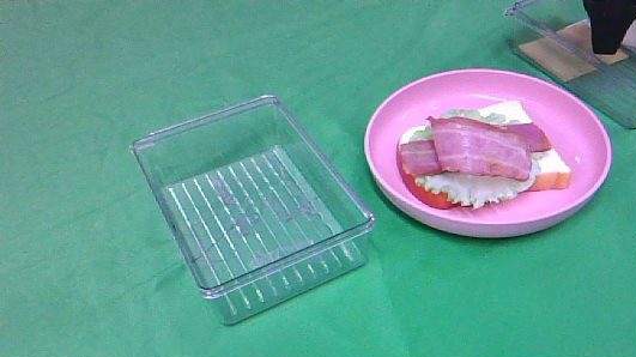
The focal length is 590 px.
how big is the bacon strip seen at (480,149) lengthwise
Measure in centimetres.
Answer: 8.1 cm
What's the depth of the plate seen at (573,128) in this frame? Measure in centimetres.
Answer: 54.2 cm
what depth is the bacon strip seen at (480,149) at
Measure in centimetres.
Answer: 47.1 cm
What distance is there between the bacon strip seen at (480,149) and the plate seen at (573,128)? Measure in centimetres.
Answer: 12.3 cm
